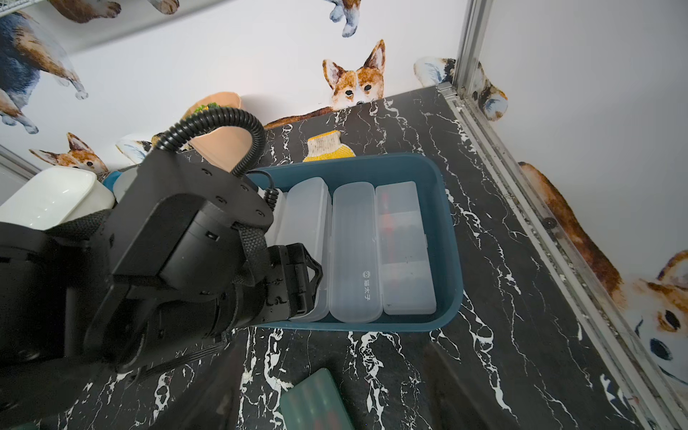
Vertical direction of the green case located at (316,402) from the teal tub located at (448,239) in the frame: down
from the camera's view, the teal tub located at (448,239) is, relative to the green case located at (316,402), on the right.
